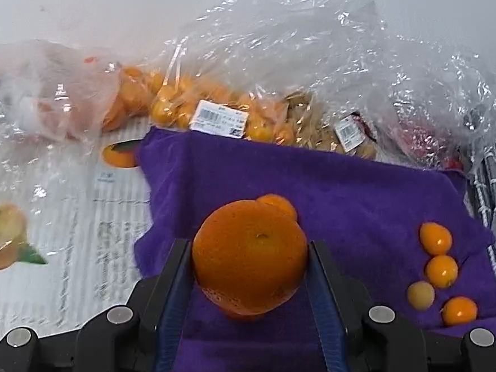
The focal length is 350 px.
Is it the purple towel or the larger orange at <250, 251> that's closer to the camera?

The larger orange.

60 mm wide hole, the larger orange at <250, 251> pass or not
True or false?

True.

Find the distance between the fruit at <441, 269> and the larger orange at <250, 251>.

277 mm.

